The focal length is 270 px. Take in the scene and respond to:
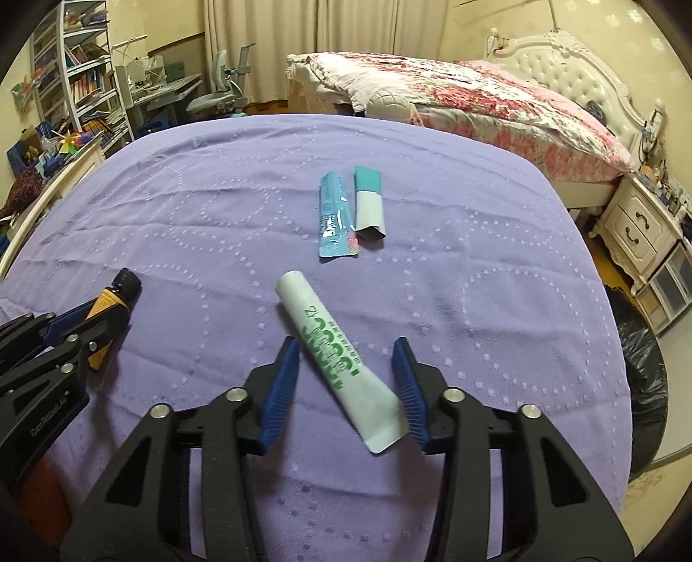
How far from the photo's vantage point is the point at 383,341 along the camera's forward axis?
0.128 meters

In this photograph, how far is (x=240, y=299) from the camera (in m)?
0.141

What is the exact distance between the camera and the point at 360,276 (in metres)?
0.153

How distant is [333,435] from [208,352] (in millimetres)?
75

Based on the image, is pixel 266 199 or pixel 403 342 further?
pixel 266 199

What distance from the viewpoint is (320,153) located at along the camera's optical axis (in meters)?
0.253

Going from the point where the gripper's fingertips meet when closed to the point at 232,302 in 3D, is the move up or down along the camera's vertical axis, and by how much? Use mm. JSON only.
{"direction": "up", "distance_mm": 23}

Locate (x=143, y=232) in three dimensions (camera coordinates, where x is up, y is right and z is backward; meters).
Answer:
(0.040, -0.175, -0.178)

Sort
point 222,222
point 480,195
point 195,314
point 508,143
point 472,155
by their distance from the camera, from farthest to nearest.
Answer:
point 508,143, point 472,155, point 480,195, point 222,222, point 195,314

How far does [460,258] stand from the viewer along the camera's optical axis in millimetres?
164

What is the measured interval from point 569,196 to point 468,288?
1253 mm

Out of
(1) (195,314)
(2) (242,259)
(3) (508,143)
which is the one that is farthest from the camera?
(3) (508,143)

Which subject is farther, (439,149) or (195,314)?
(439,149)

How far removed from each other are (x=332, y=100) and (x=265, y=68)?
85.71 inches

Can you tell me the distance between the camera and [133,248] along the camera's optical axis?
16.7cm

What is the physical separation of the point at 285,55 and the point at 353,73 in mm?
2202

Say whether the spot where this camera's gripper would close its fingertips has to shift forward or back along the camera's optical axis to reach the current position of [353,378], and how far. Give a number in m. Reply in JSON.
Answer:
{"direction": "back", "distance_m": 0.022}

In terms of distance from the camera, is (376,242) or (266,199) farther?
(266,199)

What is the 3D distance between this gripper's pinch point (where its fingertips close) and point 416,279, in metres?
0.059

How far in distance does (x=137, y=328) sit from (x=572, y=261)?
12.83 inches

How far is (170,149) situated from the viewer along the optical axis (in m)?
0.277

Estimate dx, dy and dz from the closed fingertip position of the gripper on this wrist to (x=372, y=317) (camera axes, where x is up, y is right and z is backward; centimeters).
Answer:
(1.7, 1.2, -0.7)

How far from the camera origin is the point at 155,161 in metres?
0.263

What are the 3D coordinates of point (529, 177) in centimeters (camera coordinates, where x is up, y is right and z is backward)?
(12.4, 22.4, -25.4)

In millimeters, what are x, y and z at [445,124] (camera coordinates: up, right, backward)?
(360, 228, -515)

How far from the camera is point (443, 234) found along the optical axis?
0.177 m

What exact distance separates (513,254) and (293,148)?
238 millimetres
